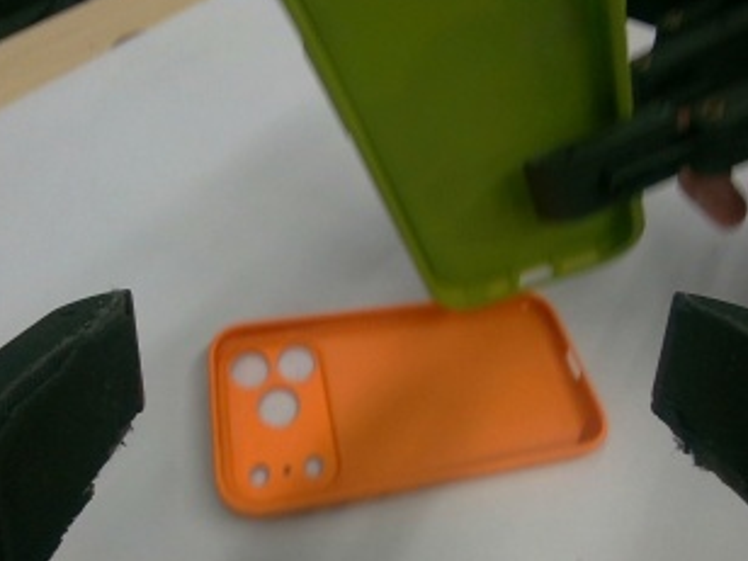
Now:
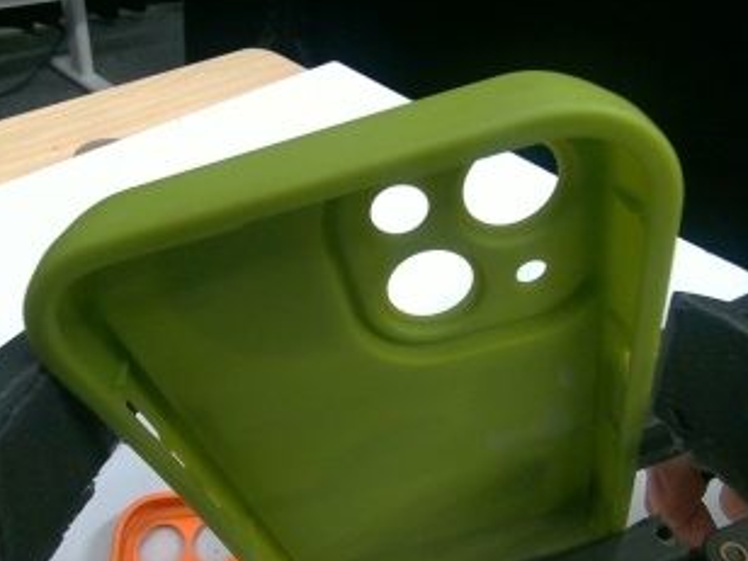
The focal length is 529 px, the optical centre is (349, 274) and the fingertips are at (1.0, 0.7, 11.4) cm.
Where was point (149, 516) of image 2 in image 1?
[236, 343]
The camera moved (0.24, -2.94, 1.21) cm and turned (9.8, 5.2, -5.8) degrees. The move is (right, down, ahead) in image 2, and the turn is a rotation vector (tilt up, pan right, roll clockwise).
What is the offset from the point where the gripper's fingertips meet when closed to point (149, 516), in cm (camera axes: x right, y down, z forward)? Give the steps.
In image 1: (236, 343)
Lens distortion: small
With the camera's turn undone = (236, 343) rotated by (-9.8, -5.2, 5.8) degrees = (168, 426)
Parallax in y = 426 - 516 = -90 px
Pixels from centre = 426 - 274 = 152 px
Depth = (focal length * move down - pixels from centre * move ahead) / parallax = (529 * (-2.94) - 152 * 1.21) / (-90) = (-1555.26 - 183.92) / (-90) = -1739.18 / (-90) = 19.3 cm
Right of the camera = (x - centre x) * depth / focal length = (149 - 349) * 19.3 / 529 = -7.3 cm
Down from the camera = (y - centre y) * depth / focal length = (516 - 274) * 19.3 / 529 = 8.8 cm
From the fingertips = (right, down, depth) - fingertips = (-7.3, 8.8, 19.3) - (1.0, 0.7, 11.4) = (-8.3, 8.1, 7.9) cm
Between the fingers? no
